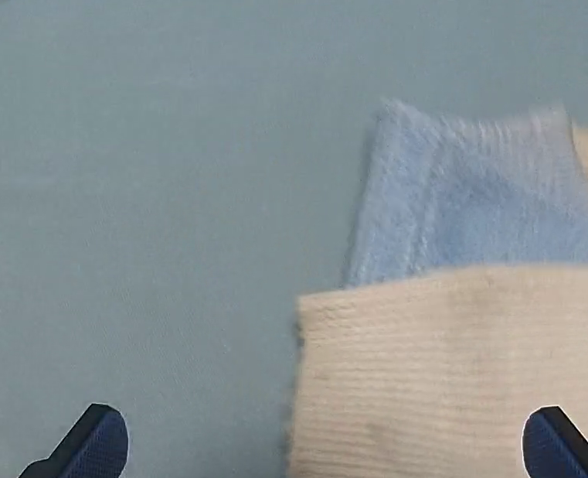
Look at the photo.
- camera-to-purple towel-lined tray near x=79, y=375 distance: no purple towel-lined tray visible
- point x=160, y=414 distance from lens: 22 centimeters
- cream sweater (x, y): x=550, y=382
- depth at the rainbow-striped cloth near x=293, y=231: not in the image
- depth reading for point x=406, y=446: 19 centimeters
